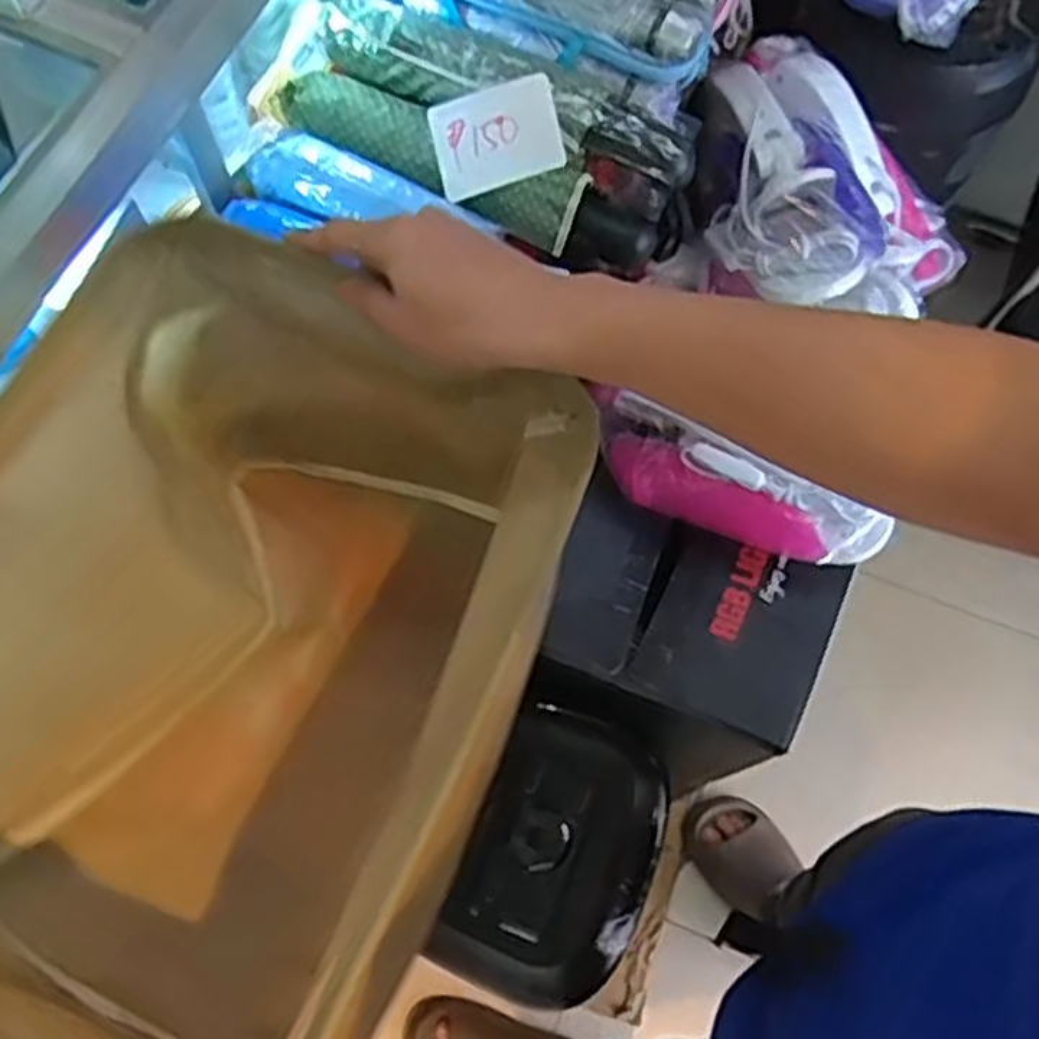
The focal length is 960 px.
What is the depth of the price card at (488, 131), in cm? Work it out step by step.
Edges: (436, 158), (558, 116)
Real span ≈ 8.9 cm
Apparent span = √((558 − 436)² + (158 − 116)²) = 129 px
Depth = focal length × real span ÷ apparent span = 960 × 8.9 ÷ 129 = 66.2 cm
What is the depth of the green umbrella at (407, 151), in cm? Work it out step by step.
Edges: (295, 79), (650, 261)
Real span ≈ 28.4 cm
Apparent span = √((650 − 295)² + (261 − 79)²) = 399 px
Depth = focal length × real span ÷ apparent span = 960 × 28.4 ÷ 399 = 68.3 cm
